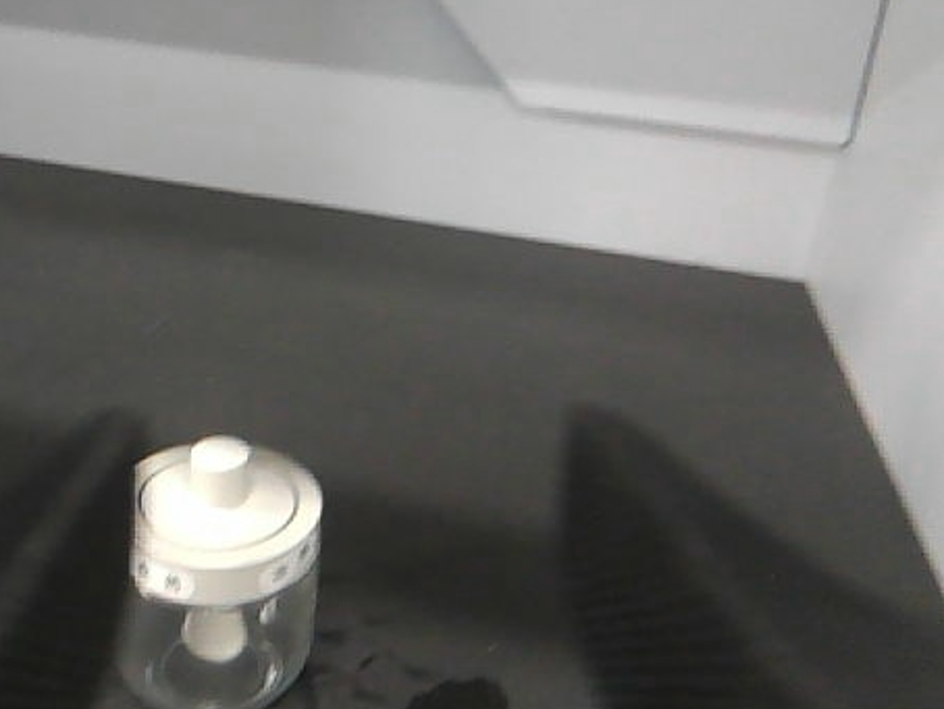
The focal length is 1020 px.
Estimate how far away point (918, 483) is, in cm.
57.9
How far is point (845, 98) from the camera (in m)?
0.805
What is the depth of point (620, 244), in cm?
91.5
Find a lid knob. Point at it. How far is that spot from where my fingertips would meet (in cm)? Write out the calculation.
Where the fingertips would meet: pixel (356, 480), depth ~ 12.0 cm
Lid knob: pixel (219, 460), depth ~ 39.8 cm
Forward = object depth - fingertip depth = 39.8 - 12.0 = 27.8 cm
Right of the fingertips ~ -5.3 cm
Down from the fingertips ~ 6.1 cm
Straight-line distance = sqrt(forward**2 + right**2 + down**2) = sqrt(27.8**2 + (-5.3)**2 + 6.1**2) = 29.0 cm
